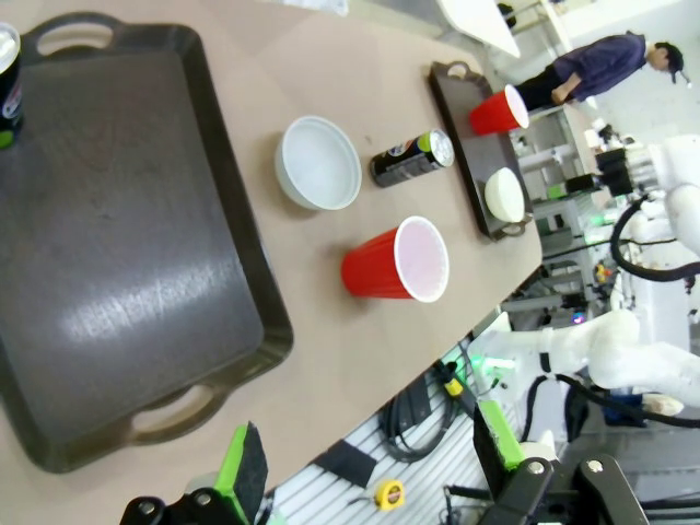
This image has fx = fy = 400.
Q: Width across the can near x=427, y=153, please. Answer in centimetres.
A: 4.8
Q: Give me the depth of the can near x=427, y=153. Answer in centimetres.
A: 48.0
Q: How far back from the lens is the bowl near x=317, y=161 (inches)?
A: 18.6
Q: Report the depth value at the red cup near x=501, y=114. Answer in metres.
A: 0.749
